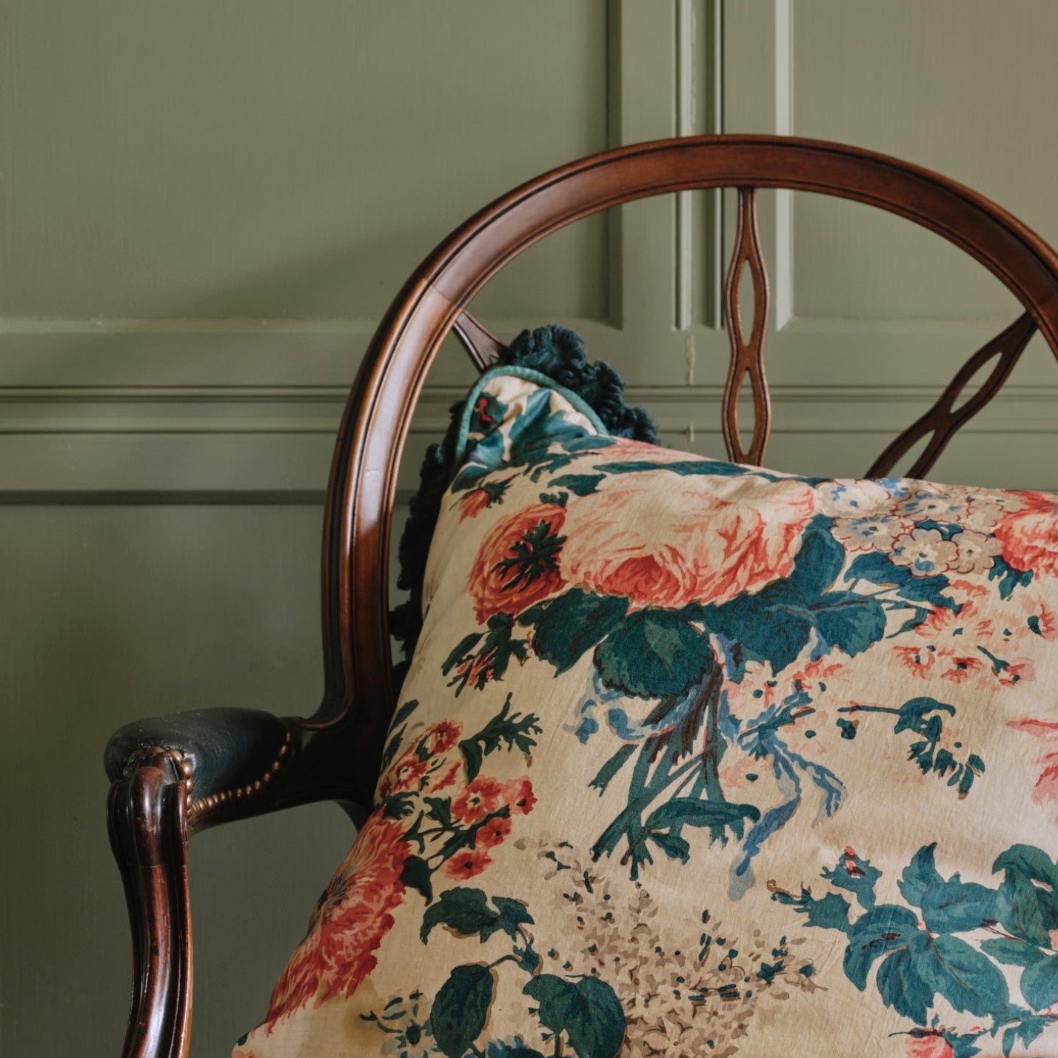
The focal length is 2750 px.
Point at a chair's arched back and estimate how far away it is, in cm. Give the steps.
Location: (634, 181)
Edge pixels: (326, 504), (1033, 235)
Span in the image = sqrt((1033 - 326)^2 + (504 - 235)^2) = 756 px
Real span: about 40.0 cm
Depth = focal length * real span / span in the image = 2750 * 40.0 / 756 = 145.5 cm
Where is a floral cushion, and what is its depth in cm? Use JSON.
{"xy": [813, 858], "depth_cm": 115.3}
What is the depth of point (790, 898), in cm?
114.6
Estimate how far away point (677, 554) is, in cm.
122.5
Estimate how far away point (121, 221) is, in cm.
155.2
